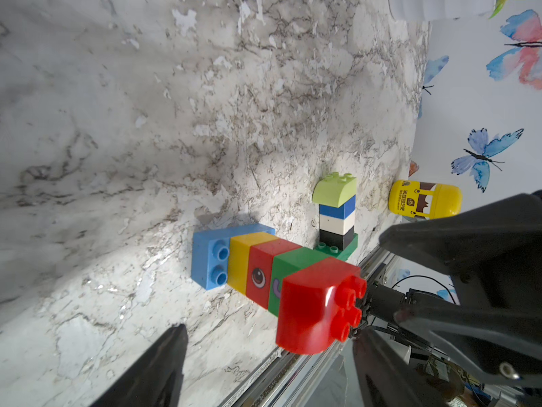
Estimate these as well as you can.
From this vantage point, how far off is the spot at (273, 146) (cm)?
Around 19.8cm.
From this vantage point, how far off is the curved red brick seen at (313, 306) (cm)?
Around 10.2cm.
From this vantage point, how far off is the spot at (27, 332) (cm)?
Around 9.8cm.
From this vantage point, how far off is the yellow capsule toy seen at (424, 202) (cm)?
Around 46.5cm.
From this vantage point, how far off is the spot at (152, 318) (cm)?
Around 14.1cm.
From this vantage point, how far off is the spot at (187, 232) (cm)?
Around 14.9cm.
Could you estimate how far the spot at (288, 138) is from the camera (cm)?
Close to 21.1cm.
